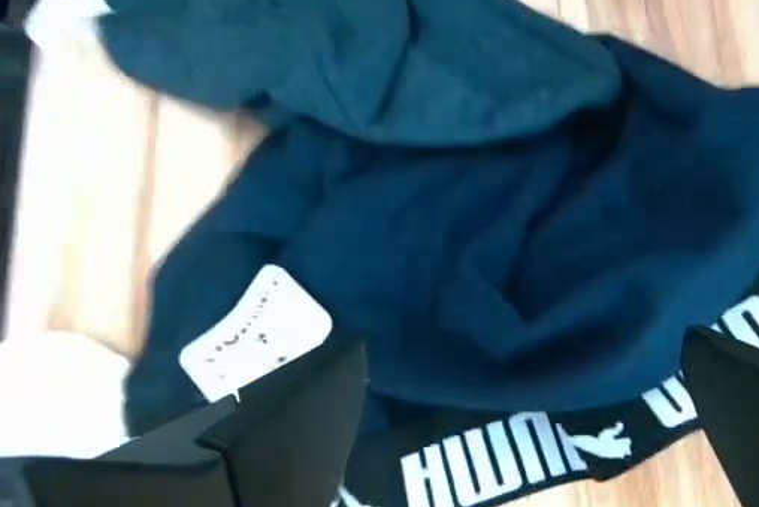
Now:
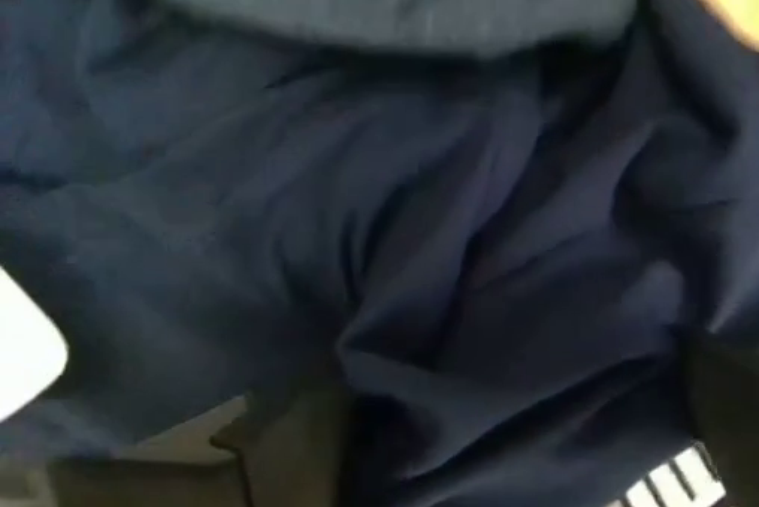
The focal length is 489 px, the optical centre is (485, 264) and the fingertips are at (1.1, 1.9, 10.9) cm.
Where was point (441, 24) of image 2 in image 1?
[507, 123]
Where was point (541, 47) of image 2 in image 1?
[567, 118]
